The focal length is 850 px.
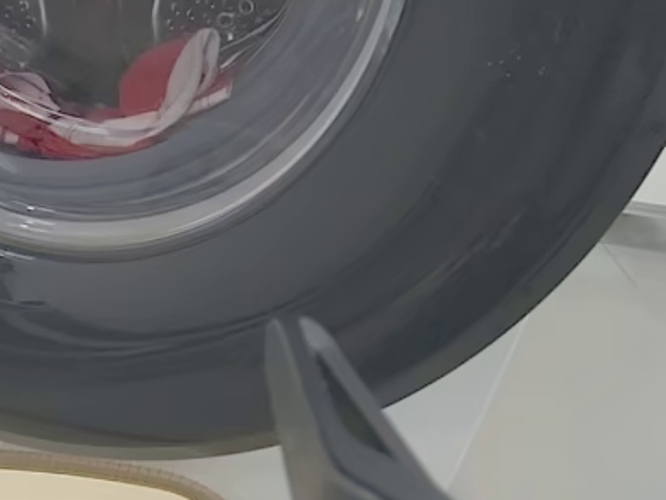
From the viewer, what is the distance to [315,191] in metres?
0.409

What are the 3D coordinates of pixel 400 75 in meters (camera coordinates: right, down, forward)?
(0.028, -0.077, 0.398)

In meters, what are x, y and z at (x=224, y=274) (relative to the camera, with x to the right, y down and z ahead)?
(-0.049, 0.013, 0.391)

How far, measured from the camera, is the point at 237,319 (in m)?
0.384

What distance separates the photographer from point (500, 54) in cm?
37.6

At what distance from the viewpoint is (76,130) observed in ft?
1.498

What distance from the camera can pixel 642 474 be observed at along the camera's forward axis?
0.872 m

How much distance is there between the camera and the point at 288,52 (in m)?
0.428

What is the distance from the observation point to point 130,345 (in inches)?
14.90

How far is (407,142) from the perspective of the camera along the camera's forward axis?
0.399 m

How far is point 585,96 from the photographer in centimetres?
32.8
